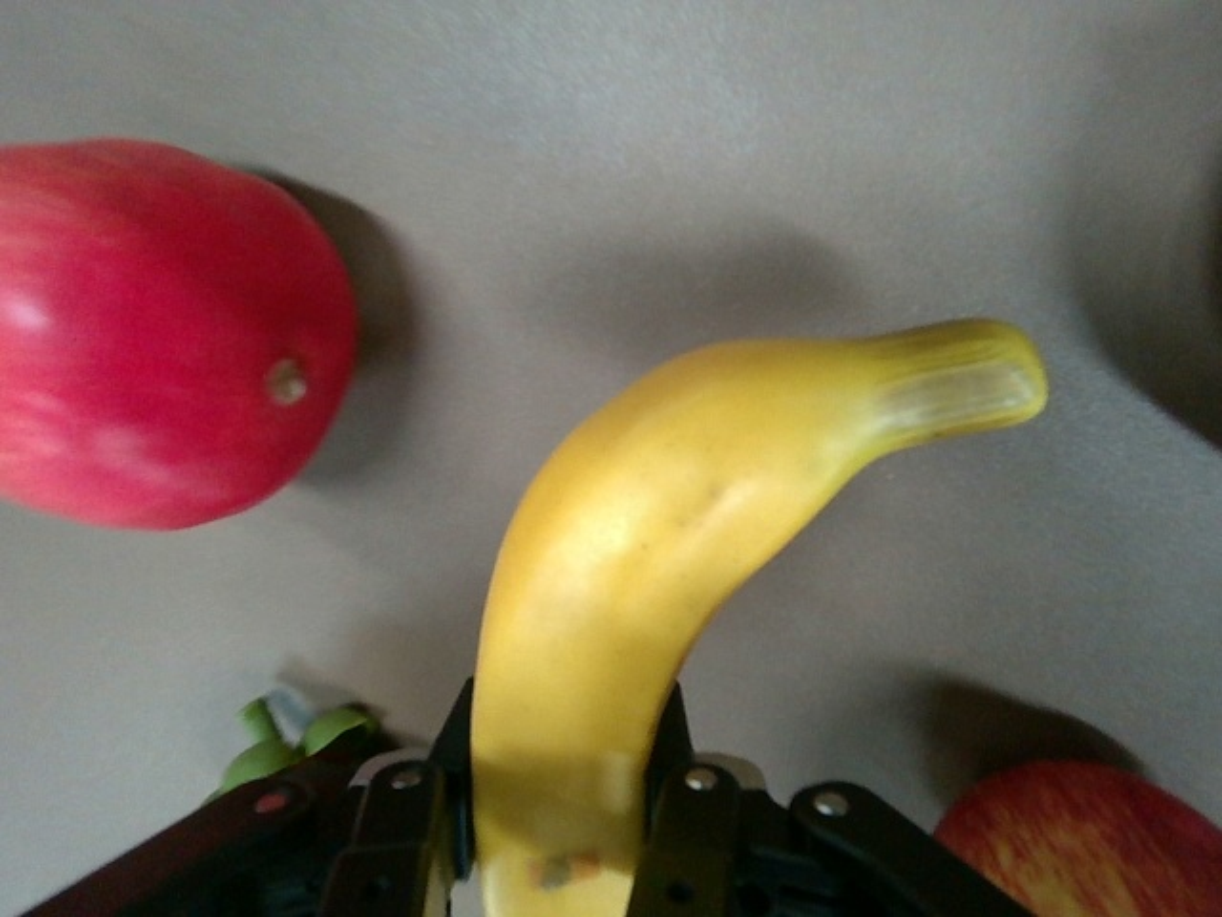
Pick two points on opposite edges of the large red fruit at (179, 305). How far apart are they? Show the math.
Real span: about 7.1 cm
Opposite edges: (179, 149), (179, 528)
Span in the image = 528 - 149 = 379 px
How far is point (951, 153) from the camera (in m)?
0.14
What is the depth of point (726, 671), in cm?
19.3
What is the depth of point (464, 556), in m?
0.20
